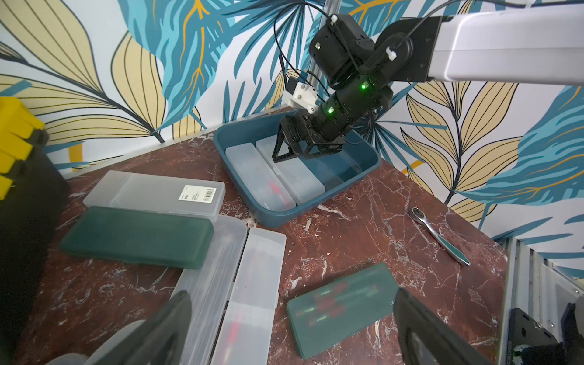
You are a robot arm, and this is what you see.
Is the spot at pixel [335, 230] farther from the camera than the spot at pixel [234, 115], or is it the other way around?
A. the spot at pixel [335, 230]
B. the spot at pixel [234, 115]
B.
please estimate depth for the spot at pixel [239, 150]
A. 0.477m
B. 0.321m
A.
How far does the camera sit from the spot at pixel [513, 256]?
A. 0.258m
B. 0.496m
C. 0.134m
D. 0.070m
B.
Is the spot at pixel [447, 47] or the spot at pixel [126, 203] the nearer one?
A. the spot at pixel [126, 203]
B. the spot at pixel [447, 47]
B.
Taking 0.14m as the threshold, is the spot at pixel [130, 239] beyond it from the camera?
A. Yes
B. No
A.
